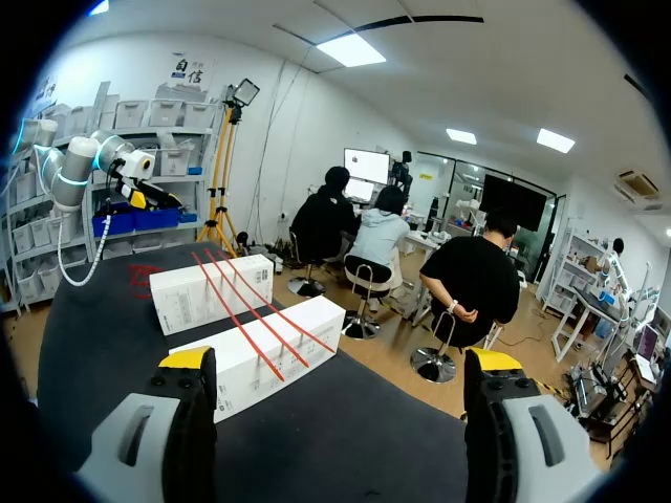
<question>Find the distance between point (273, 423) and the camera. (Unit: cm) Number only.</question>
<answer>23.8</answer>
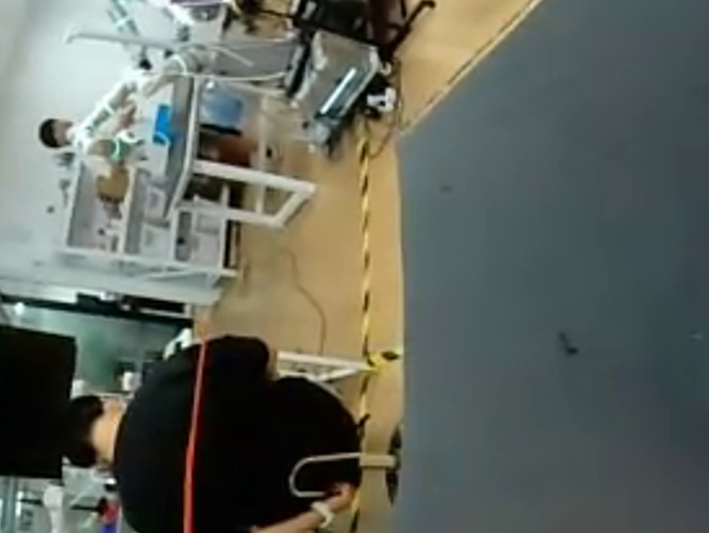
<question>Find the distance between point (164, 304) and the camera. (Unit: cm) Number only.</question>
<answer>556.9</answer>
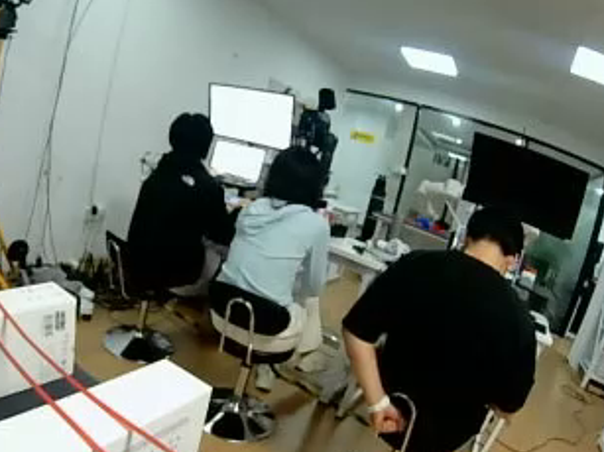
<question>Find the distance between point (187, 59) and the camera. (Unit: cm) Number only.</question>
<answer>331.9</answer>
